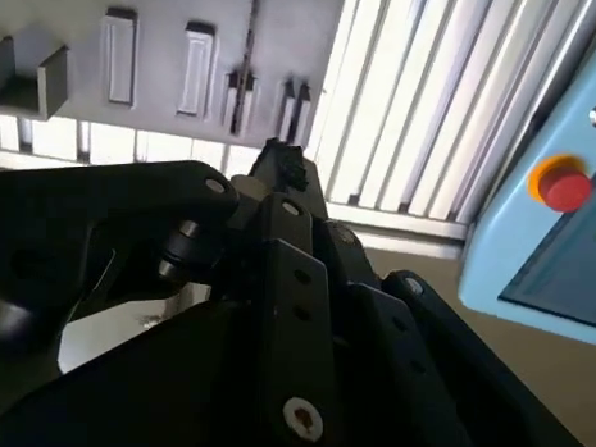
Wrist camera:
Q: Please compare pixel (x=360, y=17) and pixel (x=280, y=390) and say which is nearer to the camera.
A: pixel (x=280, y=390)
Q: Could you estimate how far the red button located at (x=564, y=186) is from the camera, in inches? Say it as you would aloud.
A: thirteen inches
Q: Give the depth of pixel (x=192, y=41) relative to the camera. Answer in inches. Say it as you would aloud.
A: eleven inches
